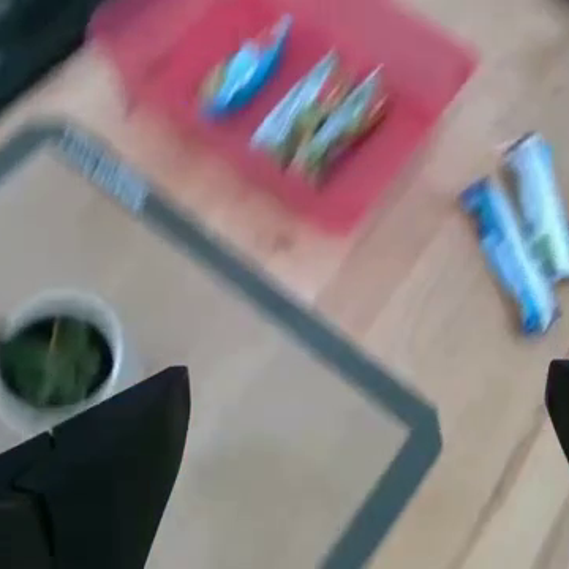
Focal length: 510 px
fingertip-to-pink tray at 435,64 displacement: 87 millimetres right, 88 millimetres up, 374 millimetres forward
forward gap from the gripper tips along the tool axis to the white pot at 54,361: 157 millimetres
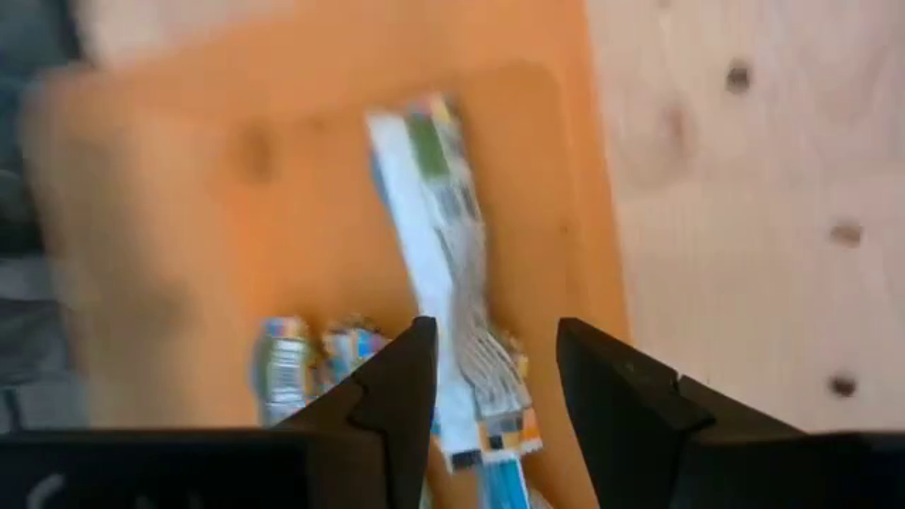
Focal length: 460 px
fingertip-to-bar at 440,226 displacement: 15 millimetres left, 10 millimetres up, 56 millimetres forward
